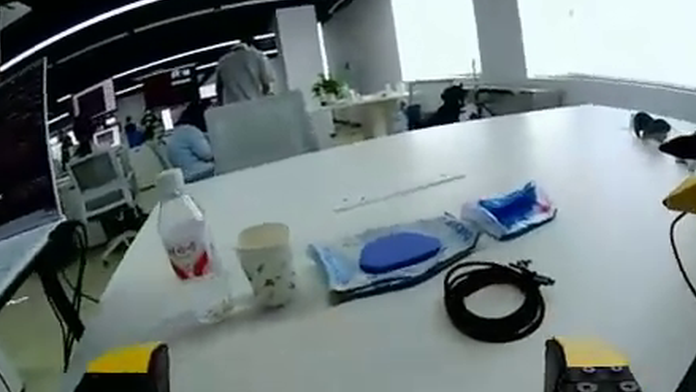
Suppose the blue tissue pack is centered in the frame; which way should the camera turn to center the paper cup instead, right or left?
left

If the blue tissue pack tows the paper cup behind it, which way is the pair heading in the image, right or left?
right

